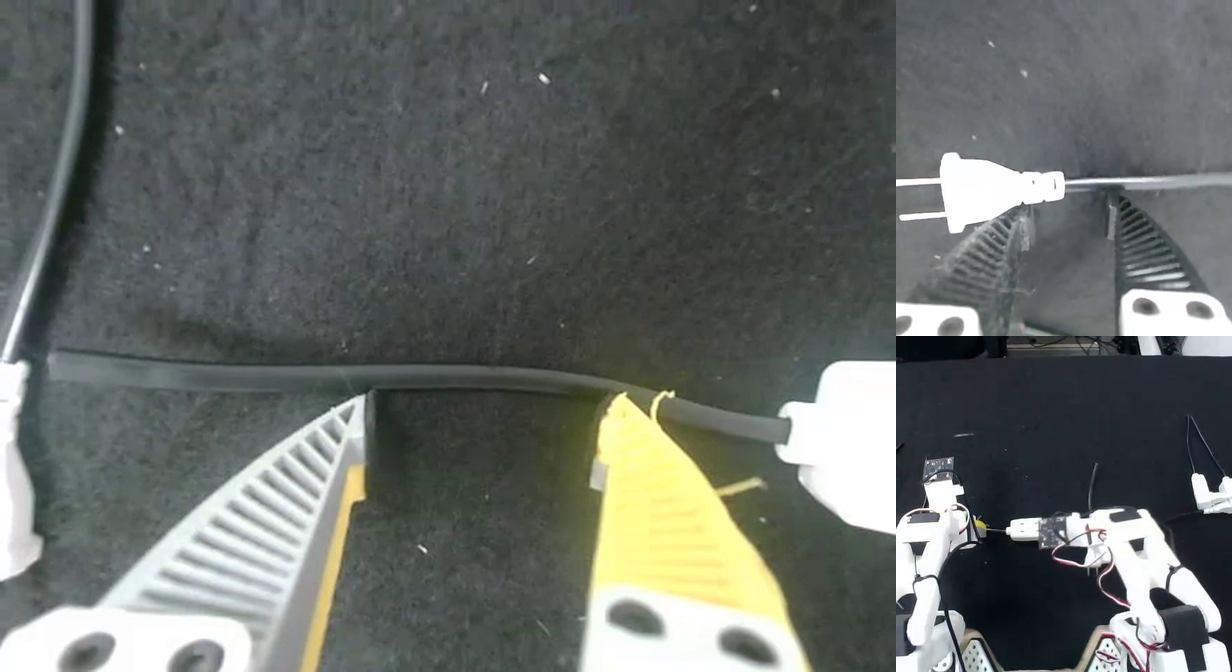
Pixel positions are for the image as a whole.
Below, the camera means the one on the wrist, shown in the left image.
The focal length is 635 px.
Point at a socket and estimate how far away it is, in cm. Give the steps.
Pixel: (857, 445)
Endpoints: (834, 363), (834, 514)
Apparent span = 514 − 363 = 151 px
Physical span ≈ 2.7 cm
Depth = focal length × physical span / apparent span = 635 × 2.7 / 151 = 11.4 cm
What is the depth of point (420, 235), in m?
0.116
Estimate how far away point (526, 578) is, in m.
0.131
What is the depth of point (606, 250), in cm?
11.8
